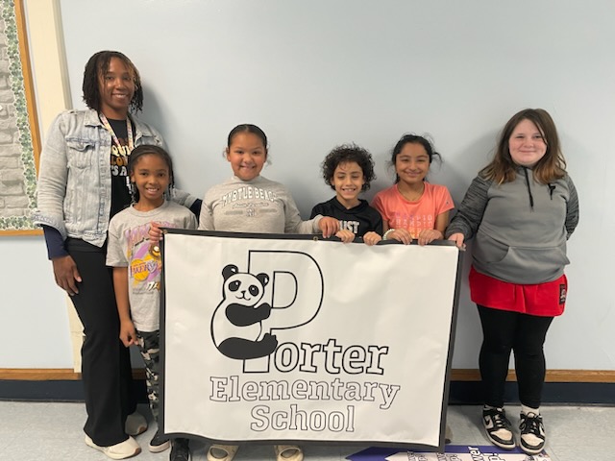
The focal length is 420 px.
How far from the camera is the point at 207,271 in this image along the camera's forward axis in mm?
1480

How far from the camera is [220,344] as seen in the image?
1514 mm

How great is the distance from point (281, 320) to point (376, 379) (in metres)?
0.42

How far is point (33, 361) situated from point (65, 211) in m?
0.98

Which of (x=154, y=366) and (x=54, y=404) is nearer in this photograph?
(x=154, y=366)

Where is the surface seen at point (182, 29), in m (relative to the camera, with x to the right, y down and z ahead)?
(-0.52, -0.84, 1.73)

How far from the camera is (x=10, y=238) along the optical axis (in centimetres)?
194

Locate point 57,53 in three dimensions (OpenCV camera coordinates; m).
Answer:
(-1.03, -0.73, 1.72)

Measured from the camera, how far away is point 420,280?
1.48 meters

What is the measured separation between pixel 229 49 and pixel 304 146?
0.51 m

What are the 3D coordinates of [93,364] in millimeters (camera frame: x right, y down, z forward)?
(-848, 532, 1658)

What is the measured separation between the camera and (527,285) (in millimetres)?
1661

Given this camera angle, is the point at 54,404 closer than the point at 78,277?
No

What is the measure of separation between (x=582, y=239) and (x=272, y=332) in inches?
57.6

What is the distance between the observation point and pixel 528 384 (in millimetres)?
1765

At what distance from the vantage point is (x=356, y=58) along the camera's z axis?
1747 mm

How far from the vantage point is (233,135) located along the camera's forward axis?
60.8 inches

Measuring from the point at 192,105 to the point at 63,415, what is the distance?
156 centimetres

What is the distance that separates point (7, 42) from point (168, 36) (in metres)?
0.68

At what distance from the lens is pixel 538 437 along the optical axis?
1.72 metres
